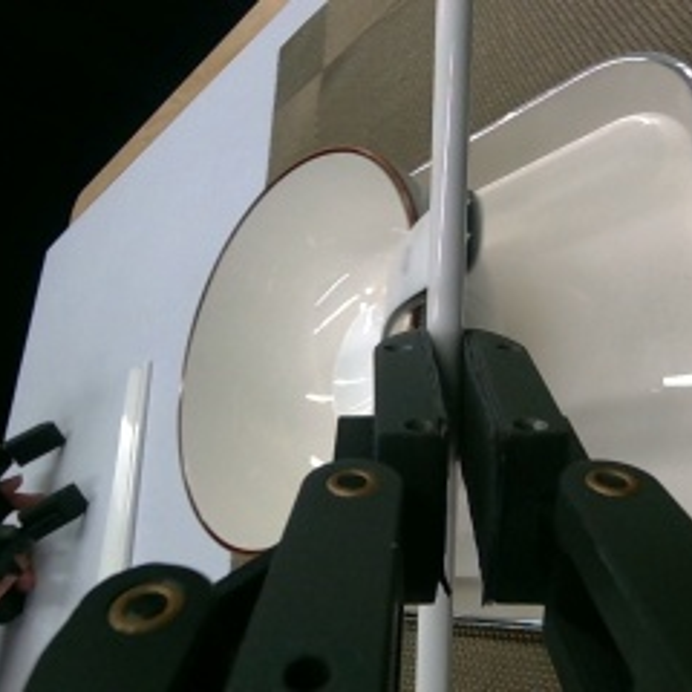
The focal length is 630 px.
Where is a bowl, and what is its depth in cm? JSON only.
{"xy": [275, 358], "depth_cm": 22.6}
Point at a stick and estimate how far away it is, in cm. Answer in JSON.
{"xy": [448, 160], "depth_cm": 10.1}
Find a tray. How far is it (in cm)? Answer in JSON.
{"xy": [664, 289], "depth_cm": 16.7}
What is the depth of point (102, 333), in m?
0.51
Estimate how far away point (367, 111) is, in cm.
29.8
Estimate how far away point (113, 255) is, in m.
0.54
